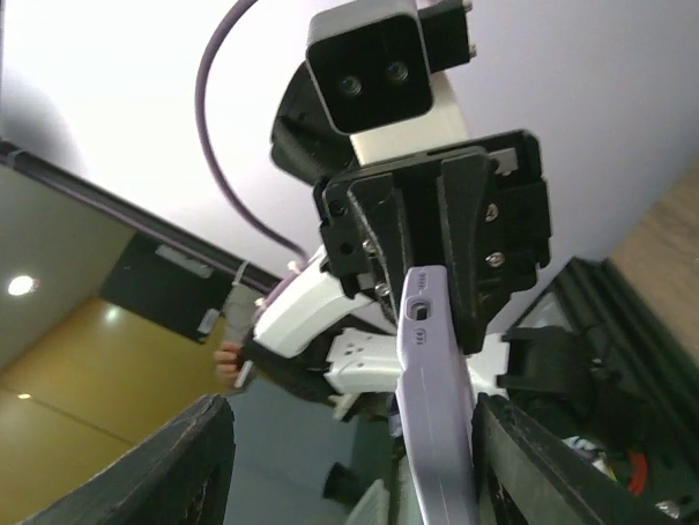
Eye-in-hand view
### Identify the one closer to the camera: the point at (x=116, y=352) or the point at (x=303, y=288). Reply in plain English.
In this photo, of the point at (x=116, y=352) and the point at (x=303, y=288), the one closer to the camera is the point at (x=303, y=288).

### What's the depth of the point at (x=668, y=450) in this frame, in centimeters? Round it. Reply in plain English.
The range from the camera to the point at (x=668, y=450) is 40 centimetres.

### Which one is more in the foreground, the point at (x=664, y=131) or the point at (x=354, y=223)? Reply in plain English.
Comparing the point at (x=664, y=131) and the point at (x=354, y=223), the smaller distance from the camera belongs to the point at (x=354, y=223).

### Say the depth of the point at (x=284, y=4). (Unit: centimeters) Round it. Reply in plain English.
In camera coordinates, the point at (x=284, y=4) has a depth of 56 centimetres.

